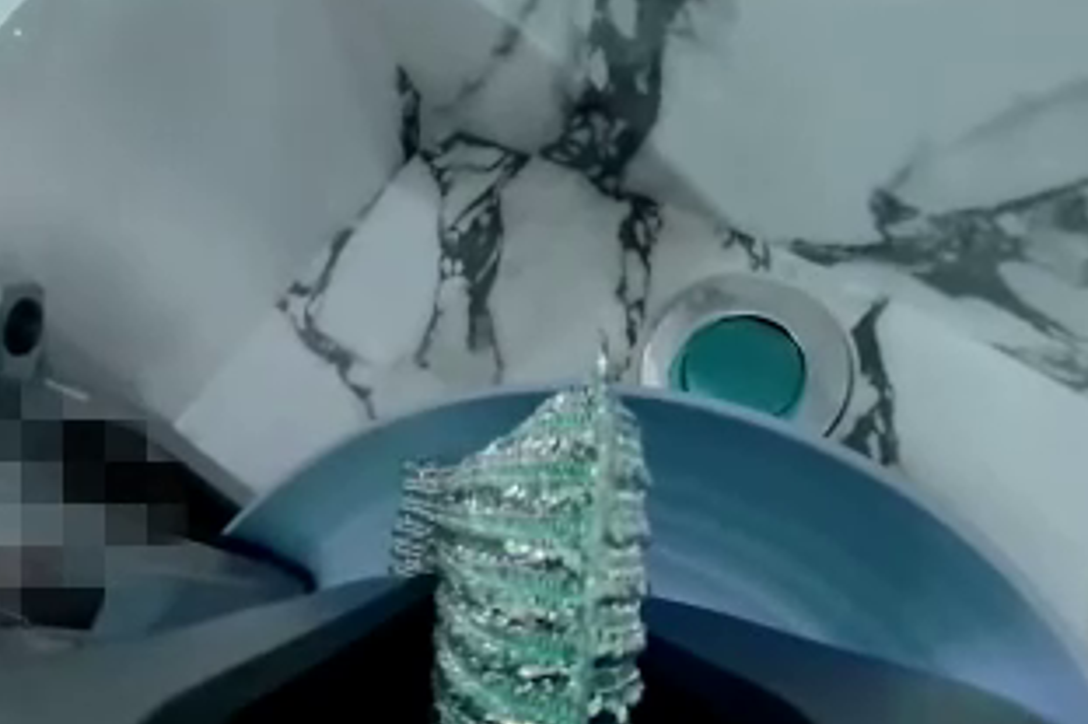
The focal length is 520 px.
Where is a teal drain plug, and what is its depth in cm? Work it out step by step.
Pixel: (753, 365)
Endpoints: (688, 344), (803, 377)
Span in pixels = √((803 - 688)² + (377 - 344)²) = 120 px
Physical span ≈ 3.4 cm
Distance = focal length × physical span / span in pixels = 520 × 3.4 / 120 = 14.7 cm
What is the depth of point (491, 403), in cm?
13.4
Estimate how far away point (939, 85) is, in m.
0.075
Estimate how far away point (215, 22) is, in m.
0.178
